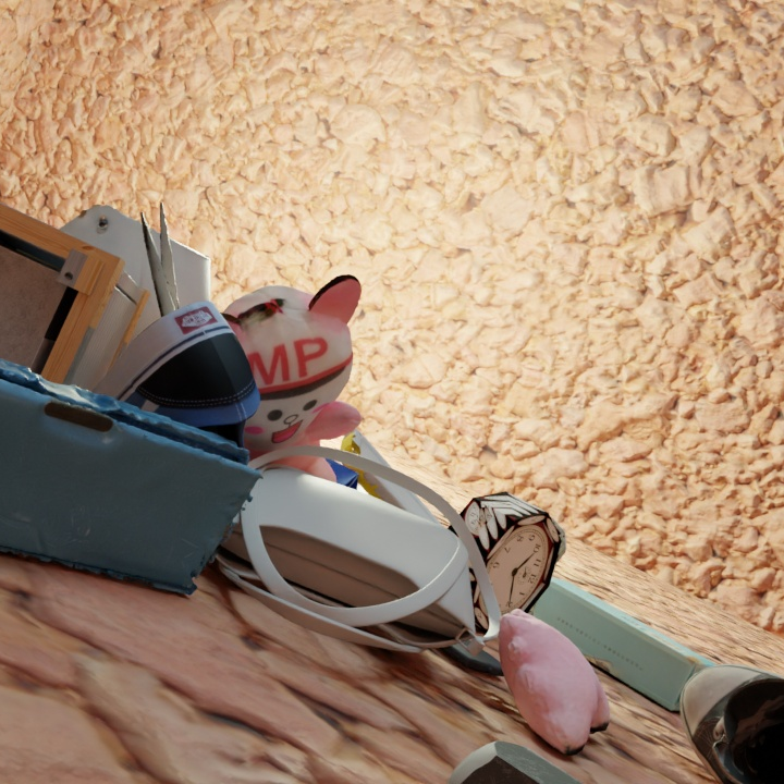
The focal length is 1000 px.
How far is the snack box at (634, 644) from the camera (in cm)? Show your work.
Edge pixels: (540, 597), (686, 682)
True size ~ 16.1 cm
Size in the image = sqrt((686 - 540)**2 + (682 - 597)**2) = 169 px
Distance from the camera = focal length * true size / size in the image = 1000 * 16.1 / 169 = 95.3 cm
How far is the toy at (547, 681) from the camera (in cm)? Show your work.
Edge pixels: (501, 615), (589, 737)
True size ~ 9.6 cm
Size in the image = sqrt((589 - 501)**2 + (737 - 615)**2) = 150 px
Distance from the camera = focal length * true size / size in the image = 1000 * 9.6 / 150 = 64.0 cm
